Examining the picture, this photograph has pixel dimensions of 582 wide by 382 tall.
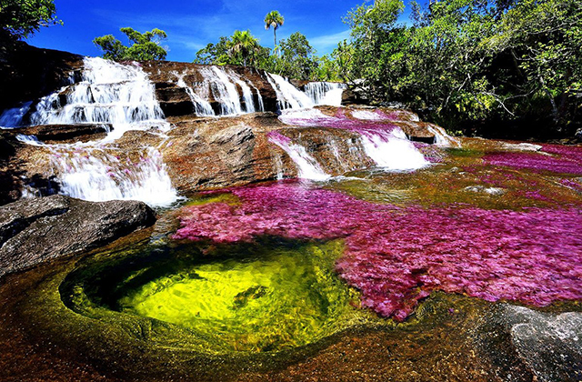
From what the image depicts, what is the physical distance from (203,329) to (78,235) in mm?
4216

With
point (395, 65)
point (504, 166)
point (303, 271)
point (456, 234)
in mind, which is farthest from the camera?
point (395, 65)

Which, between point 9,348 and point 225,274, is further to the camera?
point 225,274

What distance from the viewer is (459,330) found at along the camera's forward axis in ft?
9.16

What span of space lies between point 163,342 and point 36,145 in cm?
1173

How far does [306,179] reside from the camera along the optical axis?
1098 centimetres

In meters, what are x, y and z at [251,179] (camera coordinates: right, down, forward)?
(-1.65, -0.47, 10.57)

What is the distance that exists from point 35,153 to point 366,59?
27.9 metres

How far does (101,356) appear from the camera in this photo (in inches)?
99.5

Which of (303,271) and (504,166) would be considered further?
(504,166)

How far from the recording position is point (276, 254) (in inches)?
202

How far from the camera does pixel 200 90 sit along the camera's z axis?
60.9 ft

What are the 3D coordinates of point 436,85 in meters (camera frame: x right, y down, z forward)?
(13.18, -9.55, 23.02)

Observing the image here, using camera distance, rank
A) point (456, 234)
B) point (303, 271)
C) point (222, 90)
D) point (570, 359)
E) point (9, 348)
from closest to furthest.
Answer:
point (570, 359)
point (9, 348)
point (303, 271)
point (456, 234)
point (222, 90)

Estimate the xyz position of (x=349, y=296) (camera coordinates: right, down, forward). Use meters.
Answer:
(0.86, 1.56, 3.73)

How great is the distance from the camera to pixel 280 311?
11.5ft

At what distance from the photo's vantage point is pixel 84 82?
17.4m

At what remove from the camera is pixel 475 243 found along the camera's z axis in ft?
16.3

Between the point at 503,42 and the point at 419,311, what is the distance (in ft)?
78.6

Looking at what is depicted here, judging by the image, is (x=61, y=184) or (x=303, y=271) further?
(x=61, y=184)

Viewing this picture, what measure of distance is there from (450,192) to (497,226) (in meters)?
2.76

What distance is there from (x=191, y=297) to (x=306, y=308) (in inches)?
71.0

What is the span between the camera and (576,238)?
4.98m
